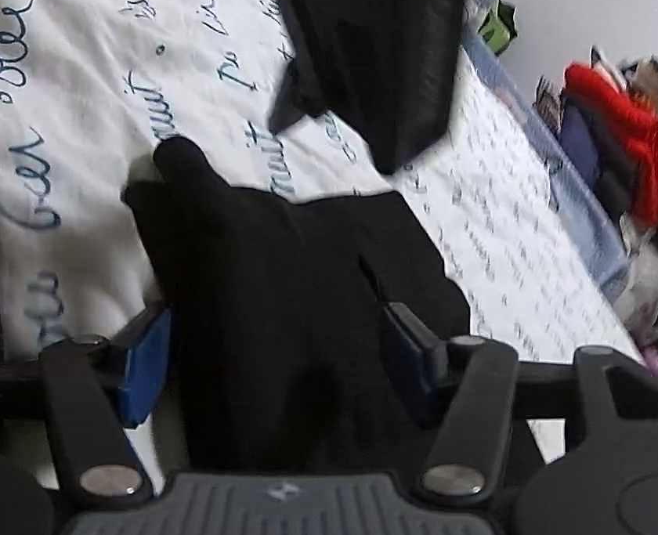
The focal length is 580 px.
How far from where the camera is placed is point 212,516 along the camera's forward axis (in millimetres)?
55

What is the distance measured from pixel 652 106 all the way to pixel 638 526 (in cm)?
261.2

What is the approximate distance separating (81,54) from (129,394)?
0.148 meters

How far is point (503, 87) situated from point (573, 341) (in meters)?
1.095

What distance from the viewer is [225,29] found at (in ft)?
0.976

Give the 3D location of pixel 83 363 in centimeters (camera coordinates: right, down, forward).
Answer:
(-3.8, 1.6, 8.4)

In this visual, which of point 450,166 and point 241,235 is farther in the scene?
point 450,166

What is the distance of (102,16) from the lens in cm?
20.9

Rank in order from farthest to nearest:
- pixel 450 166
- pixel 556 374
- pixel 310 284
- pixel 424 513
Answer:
pixel 450 166, pixel 310 284, pixel 556 374, pixel 424 513

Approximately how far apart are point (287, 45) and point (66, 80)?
195 mm

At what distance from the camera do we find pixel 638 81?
7.419 feet

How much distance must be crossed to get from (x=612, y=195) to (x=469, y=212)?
1.864 meters

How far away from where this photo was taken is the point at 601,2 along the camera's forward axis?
8.579 feet

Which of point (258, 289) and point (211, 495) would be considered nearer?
point (211, 495)

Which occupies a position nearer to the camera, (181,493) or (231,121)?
(181,493)

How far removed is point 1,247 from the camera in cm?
12.7

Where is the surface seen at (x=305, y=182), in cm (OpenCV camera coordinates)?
(-1.1, -4.0, 27.4)

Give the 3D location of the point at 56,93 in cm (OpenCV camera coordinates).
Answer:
(-8.8, -5.4, 16.8)

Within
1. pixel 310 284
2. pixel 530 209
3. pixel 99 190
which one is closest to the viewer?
pixel 99 190

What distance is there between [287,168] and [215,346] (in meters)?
0.127

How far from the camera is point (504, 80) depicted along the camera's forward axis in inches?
57.33

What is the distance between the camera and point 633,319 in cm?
223.3

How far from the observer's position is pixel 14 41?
162 mm
